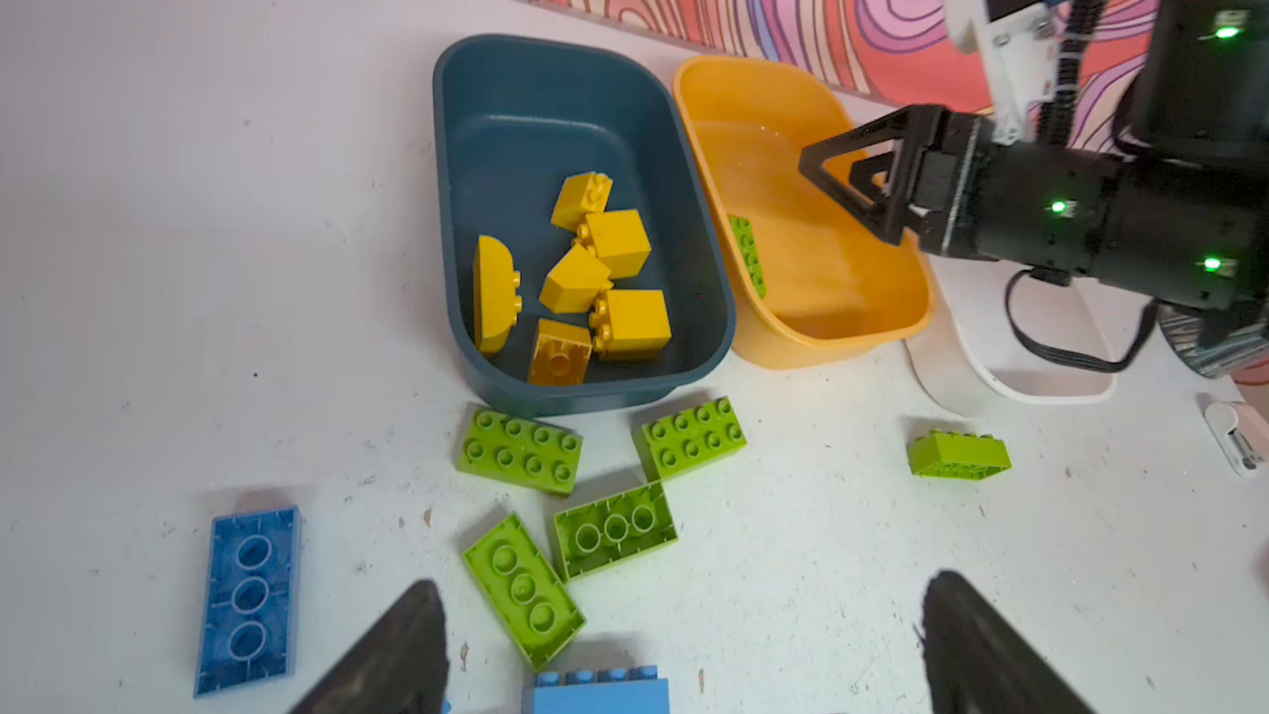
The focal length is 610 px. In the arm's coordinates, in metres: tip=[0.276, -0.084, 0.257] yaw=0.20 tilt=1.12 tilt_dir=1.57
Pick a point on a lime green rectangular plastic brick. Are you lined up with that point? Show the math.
Lime green rectangular plastic brick: at (518, 581)
Where the gripper would land if lowered vertically: (469, 701)
Offset right in the picture: about 0.014 m
Offset up in the picture: about 0.047 m
Picture right, in the arm's axes = (cos(yaw), sin(yaw)) = (cos(0.20), sin(0.20)) = (0.980, 0.199)
Picture up, in the arm's axes = (-sin(yaw), cos(yaw)) = (-0.199, 0.980)
Move = offset right * picture right + offset up * picture up = 0.014 * (0.980, 0.199) + 0.047 * (-0.199, 0.980) = (0.004, 0.049) m
New position = tip + move = (0.276, -0.084) + (0.004, 0.049) = (0.280, -0.035) m
Length of the move = sqrt(0.004^2 + 0.049^2) = 0.049 m
Lined up (within 0.02 m)? 0.049 >= 0.02, so no
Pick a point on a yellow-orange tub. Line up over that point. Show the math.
Yellow-orange tub: at (850, 290)
Where the gripper would land if lowered vertically: (469, 701)
Offset right in the picture: about 0.255 m
Offset up in the picture: about 0.265 m
Picture right, in the arm's axes = (cos(yaw), sin(yaw)) = (cos(0.20), sin(0.20)) = (0.980, 0.199)
Picture up, in the arm's axes = (-sin(yaw), cos(yaw)) = (-0.199, 0.980)
Move = offset right * picture right + offset up * picture up = 0.255 * (0.980, 0.199) + 0.265 * (-0.199, 0.980) = (0.197, 0.310) m
New position = tip + move = (0.276, -0.084) + (0.197, 0.310) = (0.473, 0.226) m
Length of the move = sqrt(0.197^2 + 0.310^2) = 0.367 m
Lined up already (within 0.02 m)? 0.367 >= 0.02, so no
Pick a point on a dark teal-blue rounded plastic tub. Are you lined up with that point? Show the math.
Dark teal-blue rounded plastic tub: at (548, 112)
Where the gripper would land if lowered vertically: (469, 701)
Offset right in the picture: about -0.007 m (measured in the arm's xy plane; from this camera angle, the point appears right of the landing spot)
Offset up in the picture: about 0.351 m
Picture right, in the arm's axes = (cos(yaw), sin(yaw)) = (cos(0.20), sin(0.20)) = (0.980, 0.199)
Picture up, in the arm's axes = (-sin(yaw), cos(yaw)) = (-0.199, 0.980)
Move = offset right * picture right + offset up * picture up = -0.007 * (0.980, 0.199) + 0.351 * (-0.199, 0.980) = (-0.077, 0.343) m
New position = tip + move = (0.276, -0.084) + (-0.077, 0.343) = (0.199, 0.259) m
Length of the move = sqrt((-0.077)^2 + 0.343^2) = 0.352 m
Lined up (within 0.02 m)? 0.352 >= 0.02, so no
